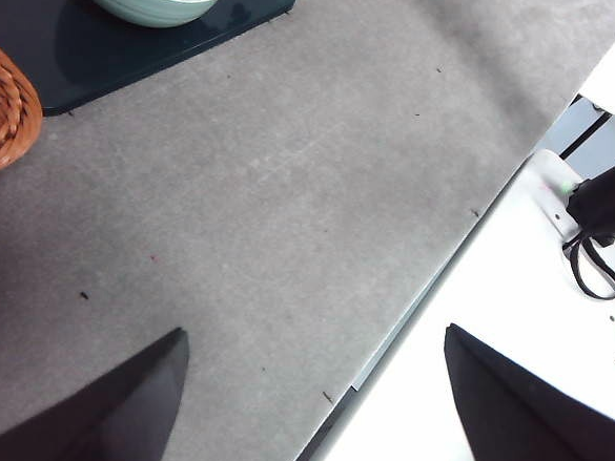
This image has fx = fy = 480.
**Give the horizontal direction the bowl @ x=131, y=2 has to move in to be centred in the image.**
Right

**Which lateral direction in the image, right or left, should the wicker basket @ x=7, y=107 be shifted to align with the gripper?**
Right

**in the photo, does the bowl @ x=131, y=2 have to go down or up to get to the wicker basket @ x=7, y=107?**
Down

